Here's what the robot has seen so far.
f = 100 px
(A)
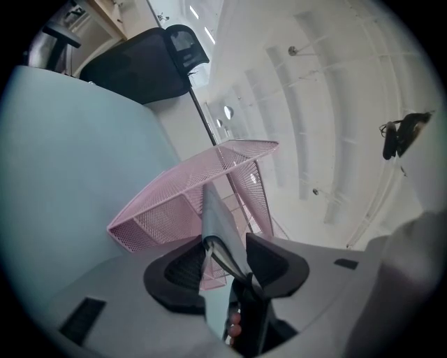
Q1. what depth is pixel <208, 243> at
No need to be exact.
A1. Roughly 3 inches from the viewpoint.

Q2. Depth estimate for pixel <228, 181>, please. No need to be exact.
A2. Estimated at 29 inches.

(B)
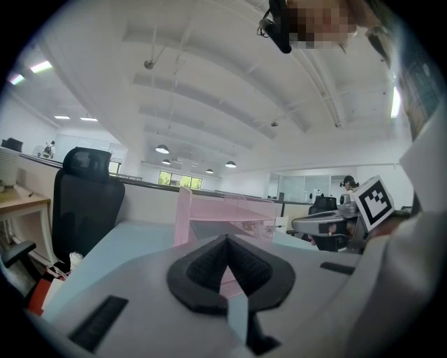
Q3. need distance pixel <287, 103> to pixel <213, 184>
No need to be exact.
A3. approx 198 inches

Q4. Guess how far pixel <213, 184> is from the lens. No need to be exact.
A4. Estimated at 238 inches.

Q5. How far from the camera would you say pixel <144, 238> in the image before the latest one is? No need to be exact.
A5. The camera is 7 inches from pixel <144, 238> in the image before the latest one.

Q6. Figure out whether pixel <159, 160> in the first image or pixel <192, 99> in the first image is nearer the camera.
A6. Pixel <159, 160> in the first image.

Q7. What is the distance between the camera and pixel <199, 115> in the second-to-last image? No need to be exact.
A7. It's 22 inches away.

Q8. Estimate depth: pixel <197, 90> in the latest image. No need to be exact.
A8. I'd say 94 inches.

